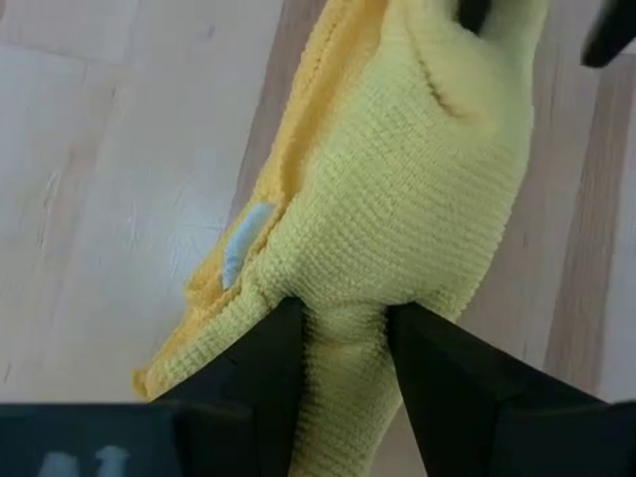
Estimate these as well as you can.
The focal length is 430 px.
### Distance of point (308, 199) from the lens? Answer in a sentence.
The z-distance from the camera to point (308, 199) is 3.8 in.

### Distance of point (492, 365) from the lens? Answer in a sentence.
The z-distance from the camera to point (492, 365) is 2.7 in.

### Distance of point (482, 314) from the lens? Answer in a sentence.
The z-distance from the camera to point (482, 314) is 4.0 in.

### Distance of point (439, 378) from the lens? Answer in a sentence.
The z-distance from the camera to point (439, 378) is 3.0 in.

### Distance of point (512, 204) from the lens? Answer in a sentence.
The z-distance from the camera to point (512, 204) is 3.9 in.

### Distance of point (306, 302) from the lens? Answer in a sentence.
The z-distance from the camera to point (306, 302) is 3.8 in.

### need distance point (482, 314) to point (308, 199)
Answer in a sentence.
Point (482, 314) and point (308, 199) sit about 1.9 in from each other.

